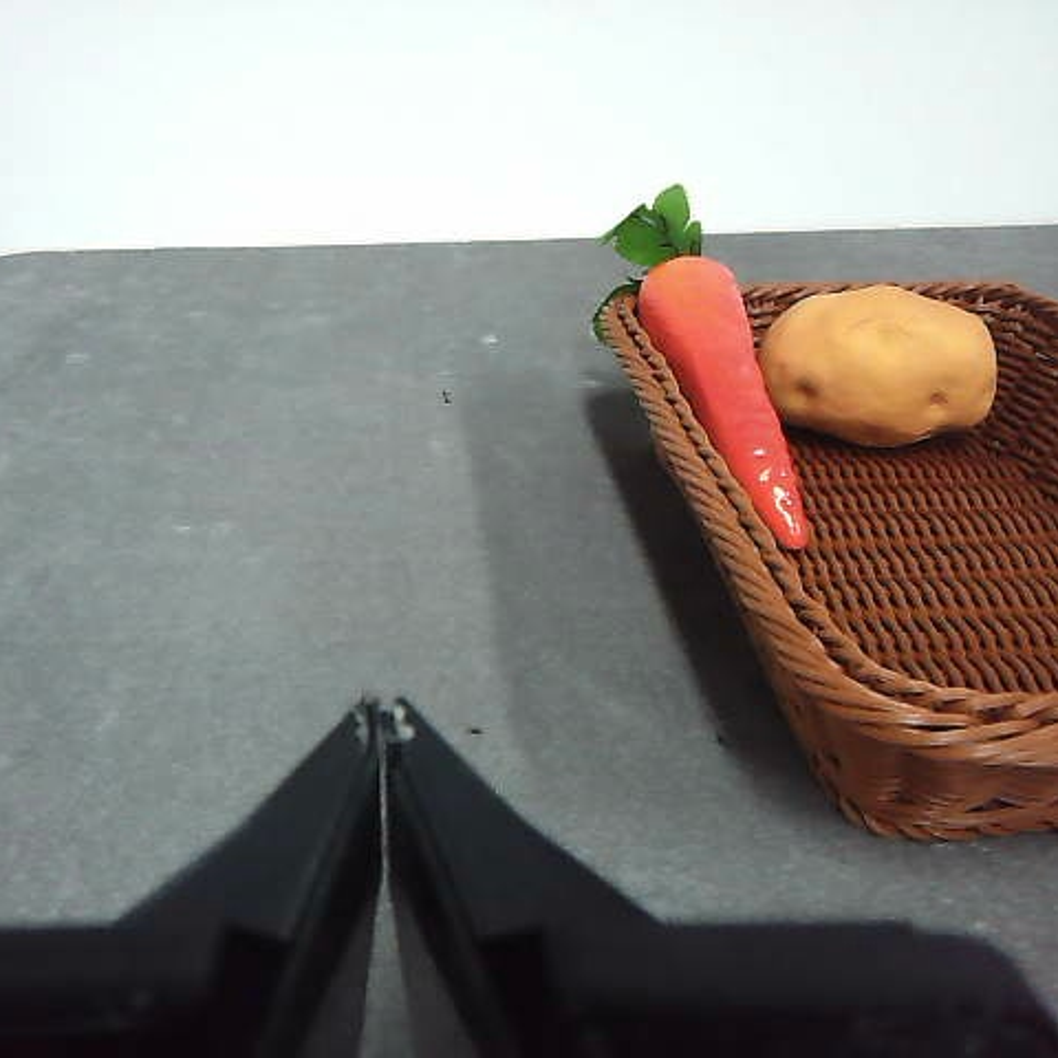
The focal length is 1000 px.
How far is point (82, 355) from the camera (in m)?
0.578
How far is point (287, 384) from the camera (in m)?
0.532
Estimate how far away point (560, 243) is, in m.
0.745
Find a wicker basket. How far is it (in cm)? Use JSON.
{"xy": [911, 638], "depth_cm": 31.9}
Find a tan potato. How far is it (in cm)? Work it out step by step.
Pixel: (873, 364)
Edge pixels: (866, 287), (892, 446)
Apparent size = √((892 − 866)² + (446 − 287)²) = 161 px
True size ≈ 6.7 cm
Distance = focal length × true size / apparent size = 1000 × 6.7 / 161 = 41.6 cm
